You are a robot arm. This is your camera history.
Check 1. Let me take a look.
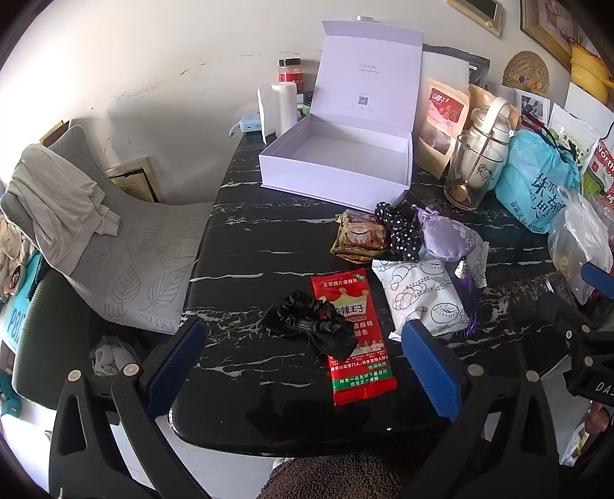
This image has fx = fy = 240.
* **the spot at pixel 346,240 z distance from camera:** 9.5 inches
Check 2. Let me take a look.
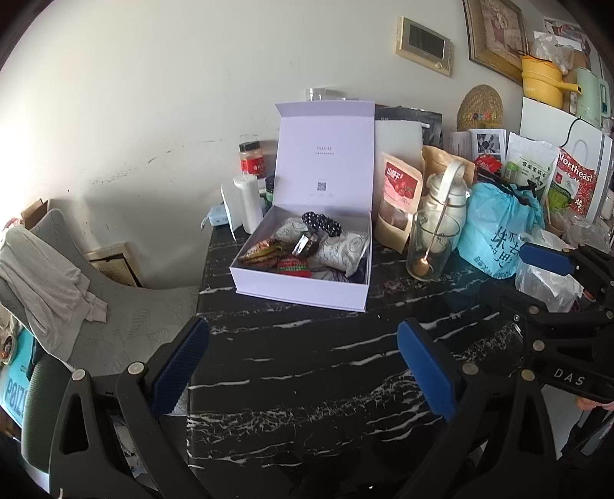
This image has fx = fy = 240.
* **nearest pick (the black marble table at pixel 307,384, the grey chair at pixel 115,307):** The black marble table
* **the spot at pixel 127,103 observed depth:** 18.6 inches
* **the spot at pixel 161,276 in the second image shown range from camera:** 34.6 inches
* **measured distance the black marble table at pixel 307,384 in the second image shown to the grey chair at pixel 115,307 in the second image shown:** 31.9 inches
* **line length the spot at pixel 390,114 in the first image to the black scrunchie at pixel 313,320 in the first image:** 17.1 inches
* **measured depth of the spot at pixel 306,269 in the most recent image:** 16.2 inches
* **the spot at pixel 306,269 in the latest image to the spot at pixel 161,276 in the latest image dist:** 30.6 inches
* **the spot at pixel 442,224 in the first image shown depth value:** 8.5 inches
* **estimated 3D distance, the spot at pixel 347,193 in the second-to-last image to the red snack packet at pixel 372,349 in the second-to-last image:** 8.4 inches
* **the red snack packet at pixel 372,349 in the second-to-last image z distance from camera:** 7.9 inches
